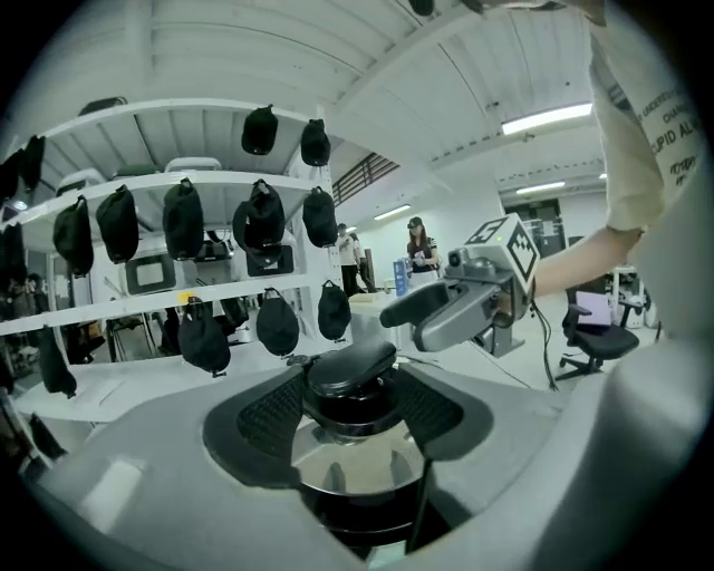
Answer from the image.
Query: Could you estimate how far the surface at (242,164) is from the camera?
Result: 90.5 cm
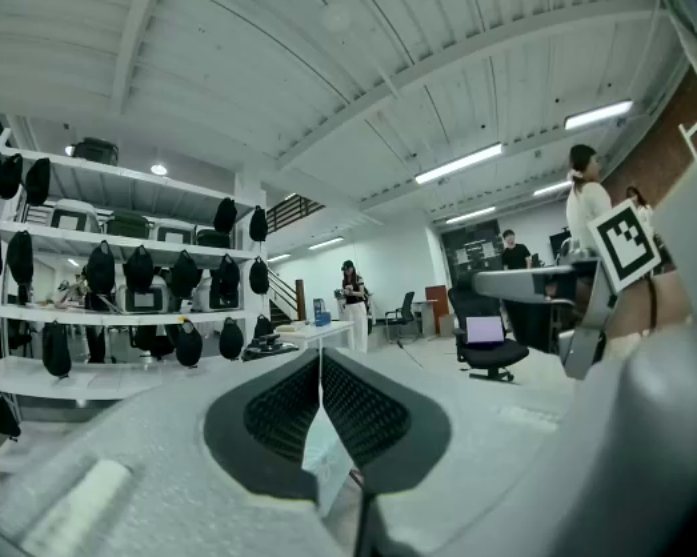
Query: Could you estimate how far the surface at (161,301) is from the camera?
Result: 95.6 cm
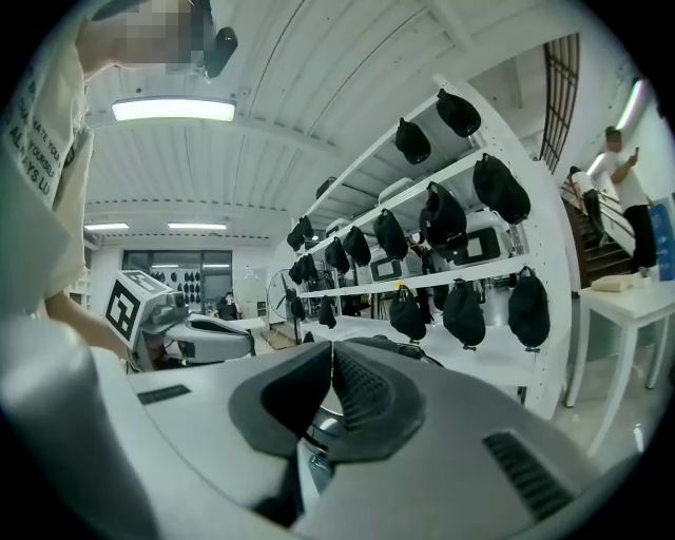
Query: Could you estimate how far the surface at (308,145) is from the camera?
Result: 164.4 cm
